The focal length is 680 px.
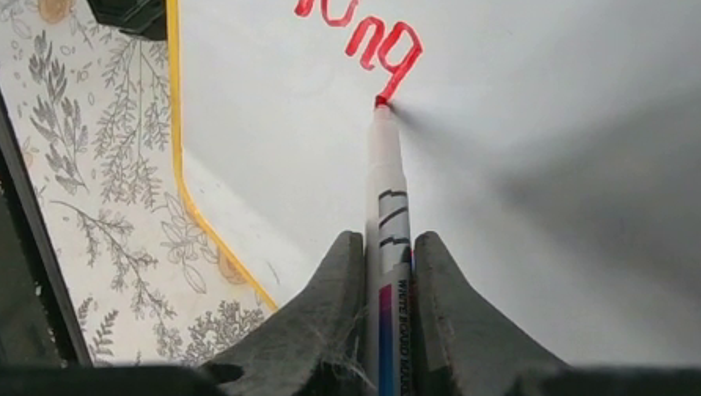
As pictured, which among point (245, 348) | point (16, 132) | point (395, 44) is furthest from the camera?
point (16, 132)

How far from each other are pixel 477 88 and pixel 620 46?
0.04 metres

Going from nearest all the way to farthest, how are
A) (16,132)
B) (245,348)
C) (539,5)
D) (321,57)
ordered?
(245,348) → (539,5) → (321,57) → (16,132)

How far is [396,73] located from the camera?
0.581ft

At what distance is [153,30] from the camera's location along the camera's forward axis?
1.254 feet

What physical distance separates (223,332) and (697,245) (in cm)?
29.8

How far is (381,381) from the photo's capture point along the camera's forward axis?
0.11 metres

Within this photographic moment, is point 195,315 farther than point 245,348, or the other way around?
point 195,315

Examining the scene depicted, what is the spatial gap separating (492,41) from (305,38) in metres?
0.07

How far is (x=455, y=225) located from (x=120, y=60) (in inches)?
11.89

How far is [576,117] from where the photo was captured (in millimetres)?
139

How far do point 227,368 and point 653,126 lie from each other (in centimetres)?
9.3

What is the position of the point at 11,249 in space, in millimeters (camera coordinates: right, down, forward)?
(-212, 32, 441)

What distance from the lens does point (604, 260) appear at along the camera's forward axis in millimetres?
155

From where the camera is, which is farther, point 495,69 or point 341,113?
point 341,113

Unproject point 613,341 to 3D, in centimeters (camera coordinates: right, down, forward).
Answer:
(6.5, 3.6, 16.6)

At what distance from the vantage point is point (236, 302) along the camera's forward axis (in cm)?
38.6

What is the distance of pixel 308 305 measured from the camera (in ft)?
0.33

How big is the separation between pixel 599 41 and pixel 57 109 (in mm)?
392

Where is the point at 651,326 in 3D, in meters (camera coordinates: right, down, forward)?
(0.070, 0.030, 0.154)

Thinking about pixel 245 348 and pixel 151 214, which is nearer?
pixel 245 348

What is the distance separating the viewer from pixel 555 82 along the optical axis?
0.454 feet

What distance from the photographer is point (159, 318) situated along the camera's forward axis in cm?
40.3
